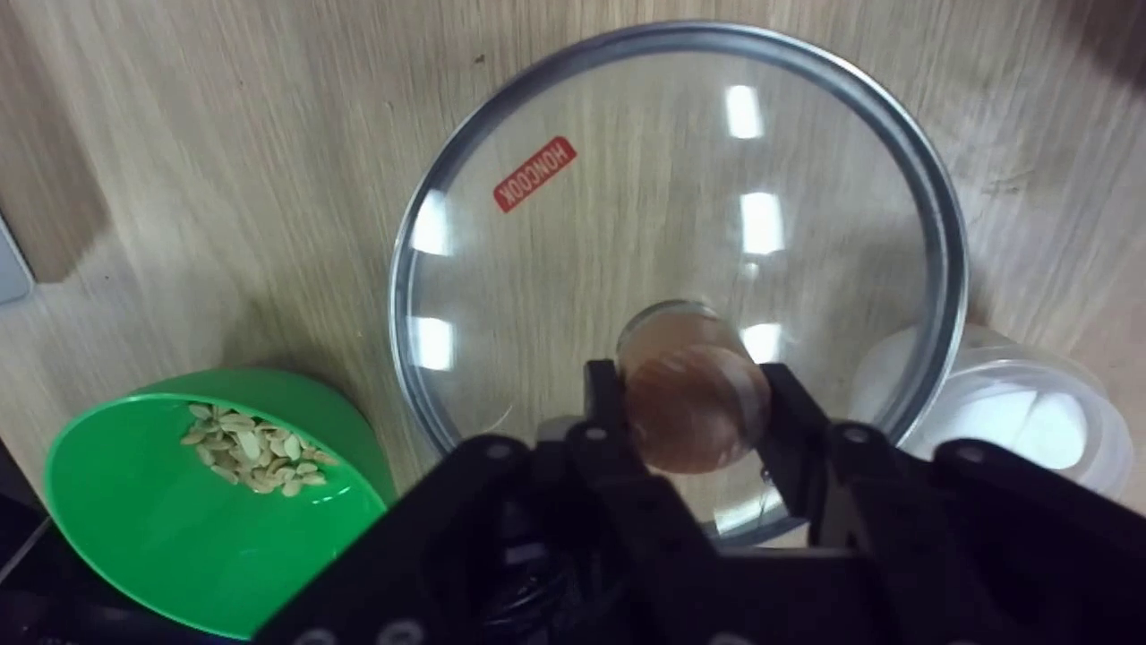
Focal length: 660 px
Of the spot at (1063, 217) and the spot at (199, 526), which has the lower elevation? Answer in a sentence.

The one that's lower is the spot at (1063, 217).

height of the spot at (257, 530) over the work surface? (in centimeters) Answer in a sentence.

Measured up from the work surface, the spot at (257, 530) is at 2.6 centimeters.

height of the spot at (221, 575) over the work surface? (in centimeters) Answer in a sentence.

Relative to the work surface, the height of the spot at (221, 575) is 4.8 centimeters.

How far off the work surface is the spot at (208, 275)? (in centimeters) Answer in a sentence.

Relative to the work surface, the height of the spot at (208, 275) is 0.0 centimeters.

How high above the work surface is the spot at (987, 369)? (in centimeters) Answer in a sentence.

The spot at (987, 369) is 3.5 centimeters above the work surface.

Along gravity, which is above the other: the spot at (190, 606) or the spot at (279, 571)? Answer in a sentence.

The one that's higher is the spot at (190, 606).

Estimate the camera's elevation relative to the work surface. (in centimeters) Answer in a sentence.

The camera is 25.1 centimeters above the work surface.

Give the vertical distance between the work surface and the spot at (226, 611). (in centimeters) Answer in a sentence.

The spot at (226, 611) is 6.3 centimeters above the work surface.

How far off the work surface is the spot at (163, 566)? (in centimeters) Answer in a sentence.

Measured up from the work surface, the spot at (163, 566) is at 5.2 centimeters.

